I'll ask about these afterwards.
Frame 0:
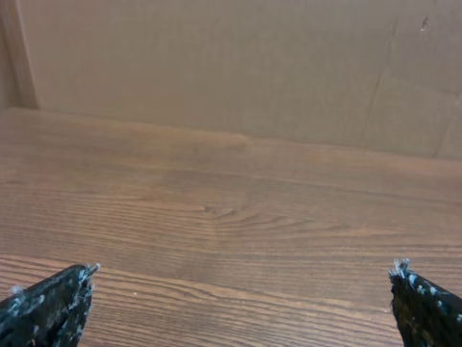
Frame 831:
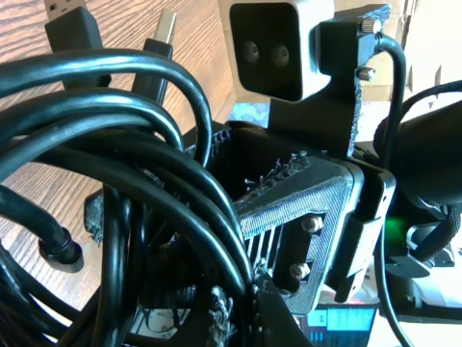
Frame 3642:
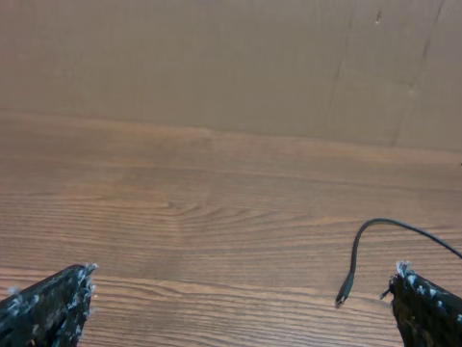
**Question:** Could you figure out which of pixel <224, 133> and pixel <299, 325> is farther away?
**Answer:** Pixel <224, 133>

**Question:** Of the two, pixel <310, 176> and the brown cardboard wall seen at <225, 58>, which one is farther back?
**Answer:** The brown cardboard wall seen at <225, 58>

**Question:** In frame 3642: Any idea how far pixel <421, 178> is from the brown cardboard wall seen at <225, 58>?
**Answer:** 39.3 centimeters

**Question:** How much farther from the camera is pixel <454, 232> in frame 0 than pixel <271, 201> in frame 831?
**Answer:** 27.1 centimeters

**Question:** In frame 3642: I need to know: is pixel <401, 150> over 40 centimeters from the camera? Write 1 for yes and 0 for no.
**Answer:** 1

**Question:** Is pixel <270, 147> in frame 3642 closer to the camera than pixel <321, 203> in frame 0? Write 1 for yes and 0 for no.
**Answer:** 0

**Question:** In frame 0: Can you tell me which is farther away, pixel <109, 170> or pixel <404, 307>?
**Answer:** Pixel <109, 170>

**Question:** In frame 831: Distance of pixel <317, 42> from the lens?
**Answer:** 12.3 centimeters

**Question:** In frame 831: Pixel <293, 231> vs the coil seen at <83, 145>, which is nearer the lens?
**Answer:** The coil seen at <83, 145>

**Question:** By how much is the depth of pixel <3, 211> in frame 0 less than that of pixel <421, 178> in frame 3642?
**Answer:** 11.9 centimeters

